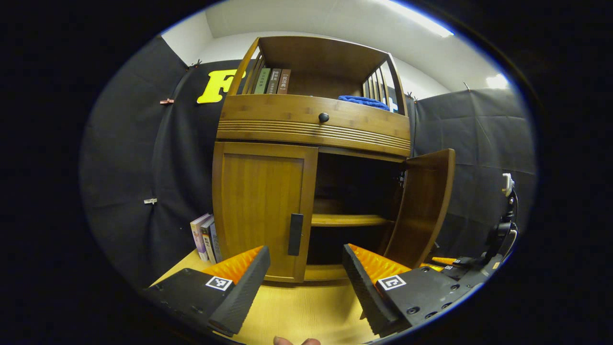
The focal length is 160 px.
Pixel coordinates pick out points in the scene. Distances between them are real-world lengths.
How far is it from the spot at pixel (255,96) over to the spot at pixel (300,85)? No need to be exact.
0.50 m
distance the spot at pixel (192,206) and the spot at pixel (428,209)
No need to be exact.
1.15 m
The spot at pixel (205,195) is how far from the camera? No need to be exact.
0.79 m
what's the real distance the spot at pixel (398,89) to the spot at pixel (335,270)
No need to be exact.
0.83 m
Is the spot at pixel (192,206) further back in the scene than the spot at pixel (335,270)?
Yes
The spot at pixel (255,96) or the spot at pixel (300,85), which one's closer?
The spot at pixel (255,96)
